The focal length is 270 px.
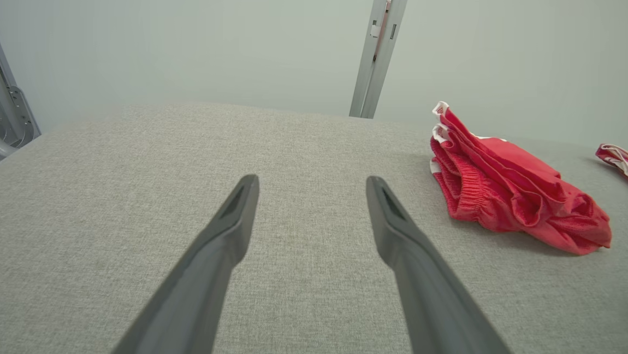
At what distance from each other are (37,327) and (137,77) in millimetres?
745

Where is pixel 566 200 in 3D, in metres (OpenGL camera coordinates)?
(0.221, -0.021, -0.232)

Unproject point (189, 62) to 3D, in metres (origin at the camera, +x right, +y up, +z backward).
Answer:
(-0.337, 0.312, -0.690)

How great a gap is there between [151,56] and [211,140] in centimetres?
53.9

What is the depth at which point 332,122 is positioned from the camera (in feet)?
1.429

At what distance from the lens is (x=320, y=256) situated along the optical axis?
0.723 feet

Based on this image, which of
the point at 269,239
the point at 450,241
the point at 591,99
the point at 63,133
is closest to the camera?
the point at 269,239

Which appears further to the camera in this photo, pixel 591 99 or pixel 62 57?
pixel 591 99

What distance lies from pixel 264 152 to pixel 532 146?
48.9 centimetres

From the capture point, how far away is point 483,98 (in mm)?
780

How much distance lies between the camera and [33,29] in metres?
0.622

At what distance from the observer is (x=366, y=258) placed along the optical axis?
0.225 metres

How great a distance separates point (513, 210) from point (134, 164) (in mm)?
378

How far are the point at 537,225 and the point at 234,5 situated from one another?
712mm

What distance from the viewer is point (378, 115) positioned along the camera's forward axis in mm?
797

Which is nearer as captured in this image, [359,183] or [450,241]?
[450,241]

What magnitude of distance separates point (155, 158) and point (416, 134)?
1.250 ft

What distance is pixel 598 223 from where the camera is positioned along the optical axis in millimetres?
238

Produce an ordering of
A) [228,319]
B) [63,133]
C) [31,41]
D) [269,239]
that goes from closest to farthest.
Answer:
[228,319] < [269,239] < [63,133] < [31,41]

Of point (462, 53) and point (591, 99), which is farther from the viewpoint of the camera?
point (591, 99)

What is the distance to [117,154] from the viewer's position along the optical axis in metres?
0.292

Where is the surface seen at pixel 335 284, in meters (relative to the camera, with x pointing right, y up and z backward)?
(0.016, -0.082, -0.204)

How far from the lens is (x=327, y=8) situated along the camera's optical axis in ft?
2.061
